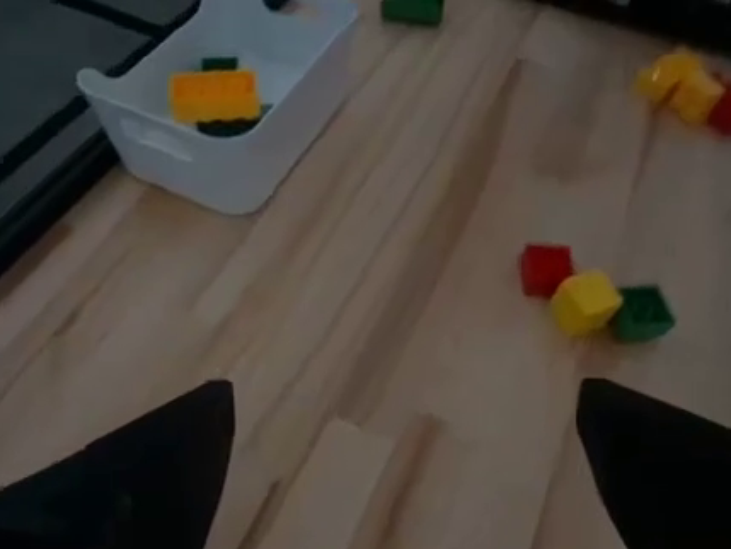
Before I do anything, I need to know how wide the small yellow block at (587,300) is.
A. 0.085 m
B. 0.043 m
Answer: B
